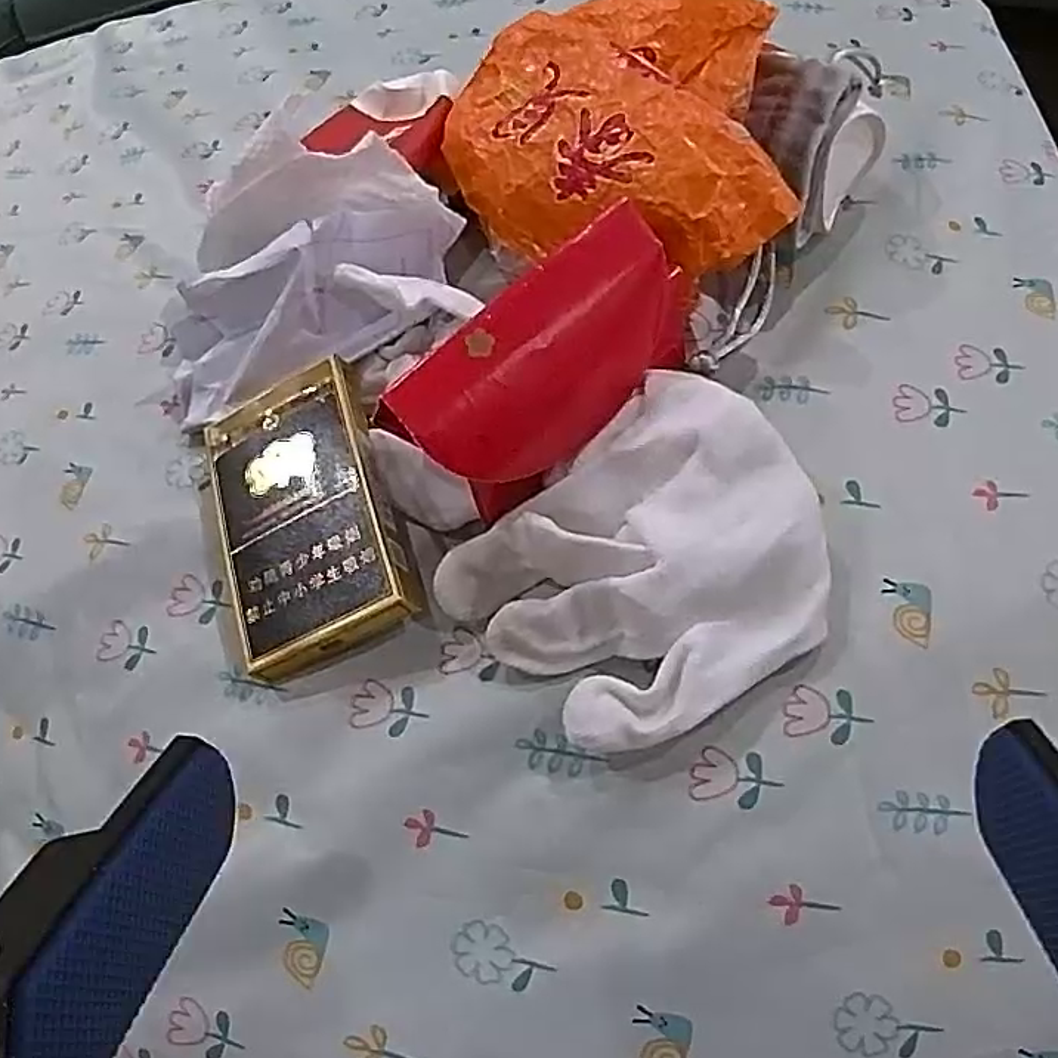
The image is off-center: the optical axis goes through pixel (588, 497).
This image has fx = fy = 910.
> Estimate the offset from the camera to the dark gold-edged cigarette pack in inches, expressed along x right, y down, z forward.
(-3.3, 0.6, 10.3)
